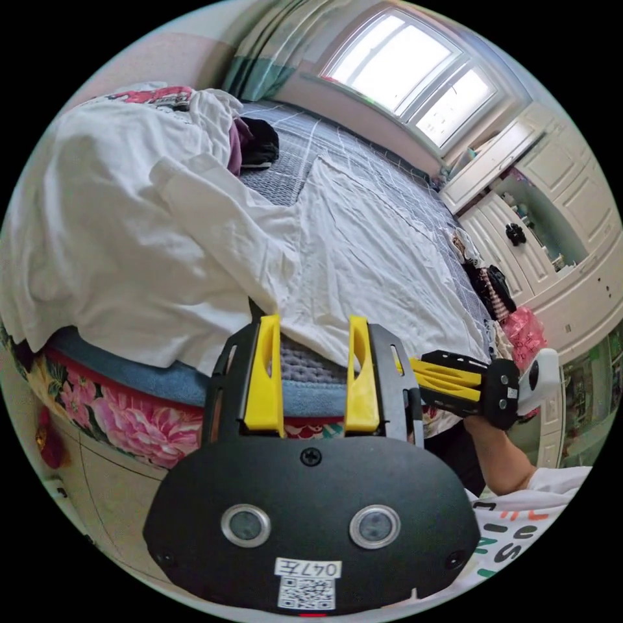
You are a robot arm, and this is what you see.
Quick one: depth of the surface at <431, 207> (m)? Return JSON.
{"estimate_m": 1.118}
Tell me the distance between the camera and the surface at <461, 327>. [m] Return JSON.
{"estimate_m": 0.472}
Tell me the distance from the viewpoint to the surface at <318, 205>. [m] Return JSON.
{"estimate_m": 0.362}
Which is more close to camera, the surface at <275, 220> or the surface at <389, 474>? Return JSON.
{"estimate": "surface at <389, 474>"}
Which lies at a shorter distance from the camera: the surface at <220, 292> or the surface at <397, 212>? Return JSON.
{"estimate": "surface at <220, 292>"}
